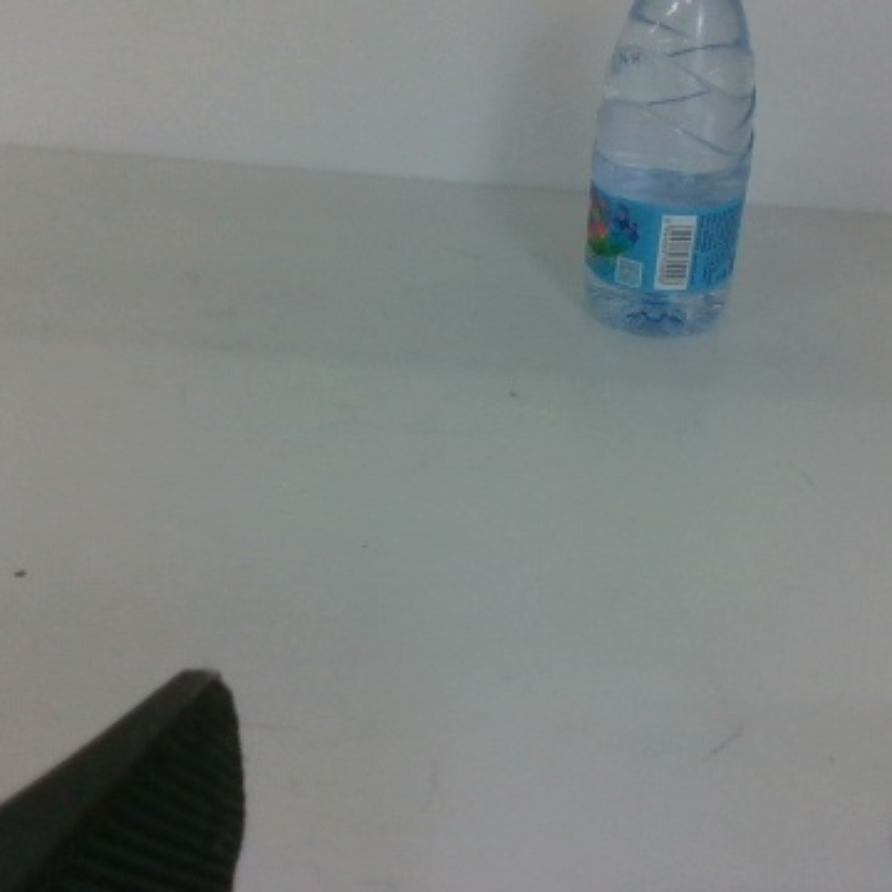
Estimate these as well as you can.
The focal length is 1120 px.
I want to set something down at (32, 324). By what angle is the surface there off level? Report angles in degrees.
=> around 0°
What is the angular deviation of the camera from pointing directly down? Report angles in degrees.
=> around 57°
